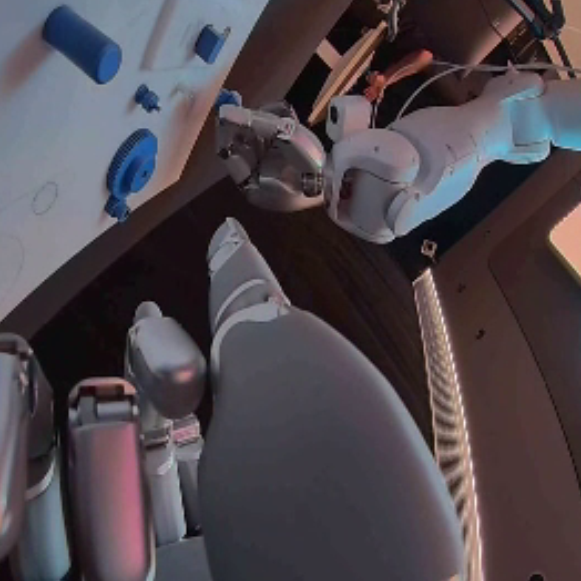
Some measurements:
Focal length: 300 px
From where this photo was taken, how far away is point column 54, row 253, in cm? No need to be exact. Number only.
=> 21
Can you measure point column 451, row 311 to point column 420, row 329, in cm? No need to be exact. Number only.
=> 31
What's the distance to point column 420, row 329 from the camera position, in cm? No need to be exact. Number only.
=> 253
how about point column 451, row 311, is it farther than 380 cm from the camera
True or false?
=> false
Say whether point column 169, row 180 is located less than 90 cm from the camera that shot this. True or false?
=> true
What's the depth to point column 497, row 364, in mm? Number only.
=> 1671
